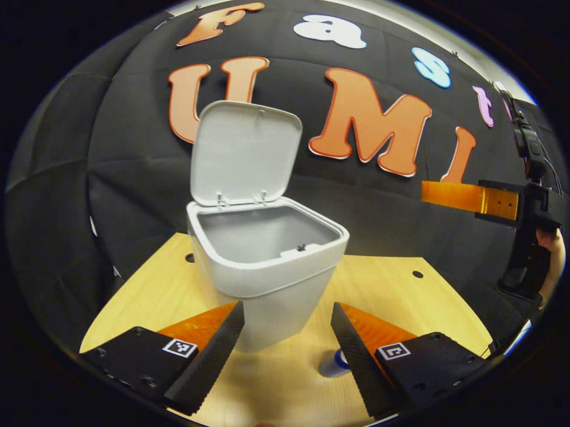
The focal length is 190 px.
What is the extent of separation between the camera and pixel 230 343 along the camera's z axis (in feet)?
0.32

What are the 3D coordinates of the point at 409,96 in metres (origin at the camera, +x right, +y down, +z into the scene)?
(0.391, -0.427, 0.390)

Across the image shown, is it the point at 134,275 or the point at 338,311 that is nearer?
the point at 338,311

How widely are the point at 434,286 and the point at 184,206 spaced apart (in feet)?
3.27

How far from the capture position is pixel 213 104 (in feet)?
0.79

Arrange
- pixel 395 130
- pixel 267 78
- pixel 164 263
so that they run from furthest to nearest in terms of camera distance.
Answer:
pixel 164 263
pixel 395 130
pixel 267 78

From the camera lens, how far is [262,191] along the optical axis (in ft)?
1.30

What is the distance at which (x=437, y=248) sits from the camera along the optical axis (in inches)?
27.27

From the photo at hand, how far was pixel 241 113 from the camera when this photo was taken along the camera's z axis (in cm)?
28.1

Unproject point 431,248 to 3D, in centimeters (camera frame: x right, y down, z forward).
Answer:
(69.3, 18.4, 69.2)

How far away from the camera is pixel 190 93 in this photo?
403 millimetres

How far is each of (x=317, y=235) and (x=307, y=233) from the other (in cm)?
2.9

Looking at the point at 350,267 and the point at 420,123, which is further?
the point at 350,267

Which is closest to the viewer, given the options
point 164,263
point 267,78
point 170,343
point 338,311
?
point 170,343

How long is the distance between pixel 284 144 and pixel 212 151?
14.7cm

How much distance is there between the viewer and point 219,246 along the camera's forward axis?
1.258 ft

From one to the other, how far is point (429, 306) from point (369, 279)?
260 mm

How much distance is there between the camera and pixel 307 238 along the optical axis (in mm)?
384

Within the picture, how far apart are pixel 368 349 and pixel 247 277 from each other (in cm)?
14.7

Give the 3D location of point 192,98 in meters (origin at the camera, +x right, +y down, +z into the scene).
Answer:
(-0.272, -0.385, 0.410)

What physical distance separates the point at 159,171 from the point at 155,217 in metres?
0.22

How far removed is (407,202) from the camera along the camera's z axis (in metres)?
0.58
